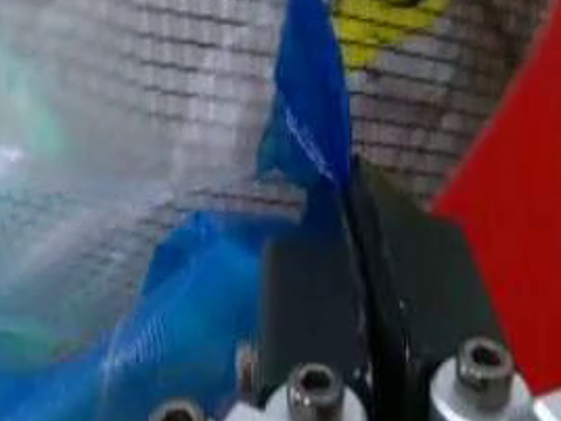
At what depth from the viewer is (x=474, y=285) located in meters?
0.11

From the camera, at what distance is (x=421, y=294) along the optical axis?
102mm

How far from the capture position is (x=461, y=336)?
9.7 centimetres

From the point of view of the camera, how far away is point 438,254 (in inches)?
4.33

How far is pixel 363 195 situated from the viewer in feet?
0.40

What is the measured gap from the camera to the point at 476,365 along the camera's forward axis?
0.09 meters

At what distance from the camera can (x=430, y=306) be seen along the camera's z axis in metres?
0.10
